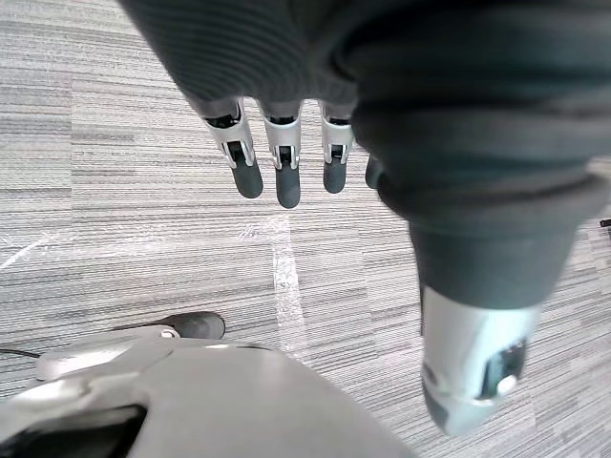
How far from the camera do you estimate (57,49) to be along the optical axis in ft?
1.593

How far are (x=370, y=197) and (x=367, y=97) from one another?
2.105 feet

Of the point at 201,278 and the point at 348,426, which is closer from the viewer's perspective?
the point at 348,426

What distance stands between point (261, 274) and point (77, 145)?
14.88 inches

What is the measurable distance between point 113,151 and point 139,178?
6.2 cm

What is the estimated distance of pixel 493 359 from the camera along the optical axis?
63mm

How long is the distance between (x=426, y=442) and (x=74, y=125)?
0.944 meters

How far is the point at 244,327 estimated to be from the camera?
0.536 m

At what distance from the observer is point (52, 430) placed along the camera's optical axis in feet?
0.266

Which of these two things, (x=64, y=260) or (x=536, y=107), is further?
(x=64, y=260)

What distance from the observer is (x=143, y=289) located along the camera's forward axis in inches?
19.22

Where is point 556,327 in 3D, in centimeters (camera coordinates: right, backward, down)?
(73.4, -87.0, 27.6)

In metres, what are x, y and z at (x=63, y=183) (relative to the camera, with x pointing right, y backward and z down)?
(-0.409, -0.469, -0.087)

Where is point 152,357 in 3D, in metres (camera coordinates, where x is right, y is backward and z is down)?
(-0.072, -0.129, 0.054)

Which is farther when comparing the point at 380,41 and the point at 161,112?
the point at 161,112

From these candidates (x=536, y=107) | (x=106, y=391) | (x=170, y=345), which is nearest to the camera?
(x=536, y=107)

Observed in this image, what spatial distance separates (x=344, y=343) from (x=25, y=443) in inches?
22.63

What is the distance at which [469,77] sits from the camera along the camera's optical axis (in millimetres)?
45

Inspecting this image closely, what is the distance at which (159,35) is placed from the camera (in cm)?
6.3

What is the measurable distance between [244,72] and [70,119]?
58.8 cm

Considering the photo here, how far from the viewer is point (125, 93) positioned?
20.29 inches

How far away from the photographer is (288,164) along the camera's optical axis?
0.162m

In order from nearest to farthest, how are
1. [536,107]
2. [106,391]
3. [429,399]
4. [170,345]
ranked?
[536,107] < [429,399] < [106,391] < [170,345]
